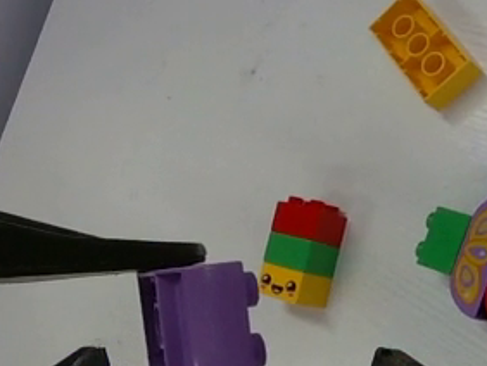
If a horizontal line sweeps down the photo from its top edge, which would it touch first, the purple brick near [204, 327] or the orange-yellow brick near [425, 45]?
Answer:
the orange-yellow brick
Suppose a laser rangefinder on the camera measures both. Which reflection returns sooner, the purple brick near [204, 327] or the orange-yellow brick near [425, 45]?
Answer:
the purple brick
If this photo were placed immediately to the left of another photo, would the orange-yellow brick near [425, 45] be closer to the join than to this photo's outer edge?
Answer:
yes
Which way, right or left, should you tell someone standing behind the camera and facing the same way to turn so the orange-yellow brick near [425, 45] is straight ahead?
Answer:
right
